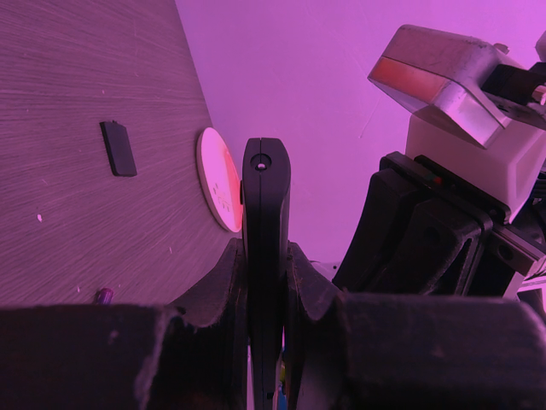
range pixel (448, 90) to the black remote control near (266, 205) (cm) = 6.6
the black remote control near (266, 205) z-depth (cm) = 8.6
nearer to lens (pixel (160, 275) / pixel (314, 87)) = pixel (160, 275)
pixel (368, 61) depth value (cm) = 69.8
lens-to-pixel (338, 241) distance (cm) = 81.5
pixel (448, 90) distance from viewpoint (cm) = 10.0
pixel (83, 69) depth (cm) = 32.7
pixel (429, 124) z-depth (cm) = 14.6
